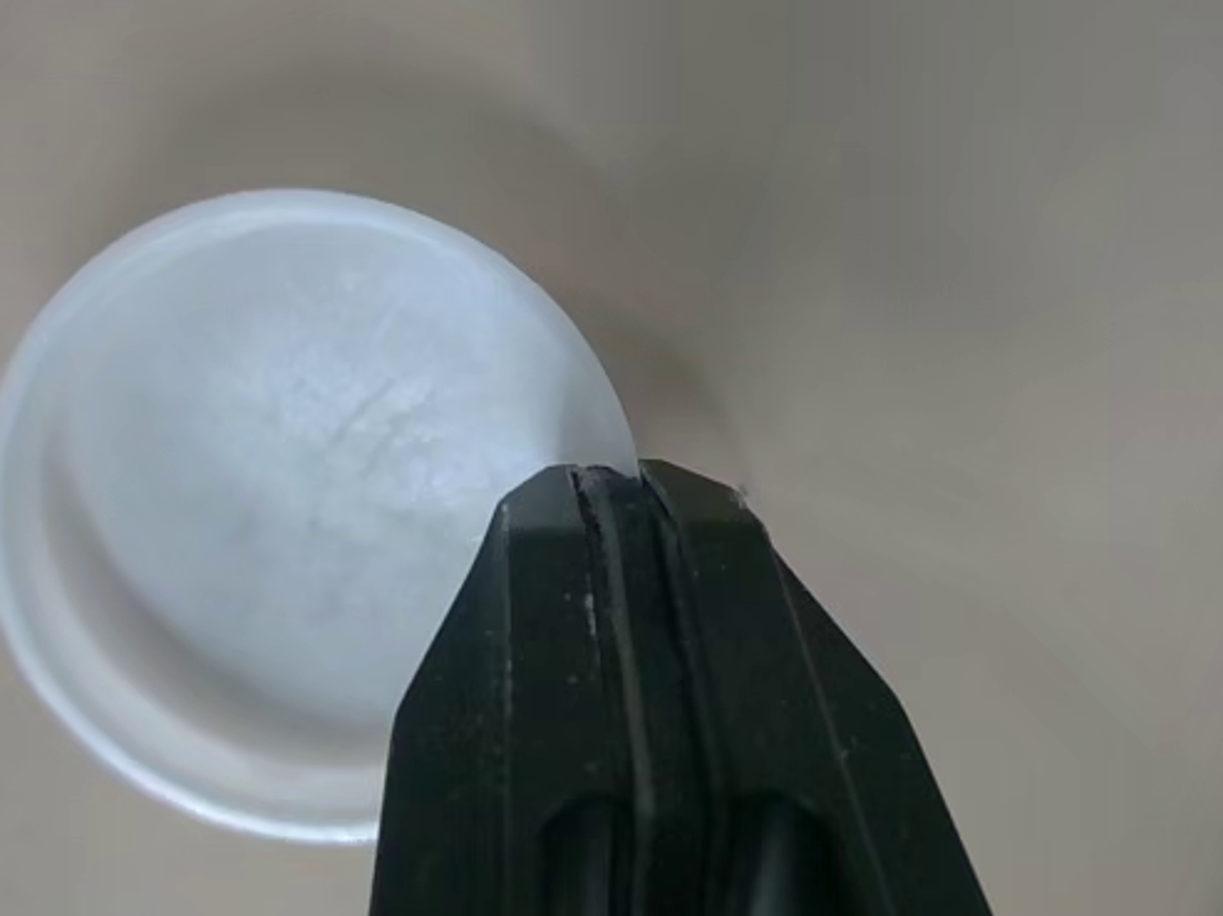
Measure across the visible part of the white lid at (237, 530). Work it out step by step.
Physical size ≈ 6.6 cm
Opposite edges: (85, 744), (453, 229)
Size in the image = √((453 - 85)² + (744 - 229)²) = 633 px
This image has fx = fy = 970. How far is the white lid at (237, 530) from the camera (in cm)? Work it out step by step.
Depth = focal length · physical size / size in the image = 970 · 6.6 / 633 = 10.1 cm
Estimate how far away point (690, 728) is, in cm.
6.0
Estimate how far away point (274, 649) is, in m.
0.107
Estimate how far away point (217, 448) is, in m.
0.103
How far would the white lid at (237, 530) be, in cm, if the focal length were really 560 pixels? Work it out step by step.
Depth = focal length · physical size / size in the image = 560 · 6.6 / 633 = 5.8 cm
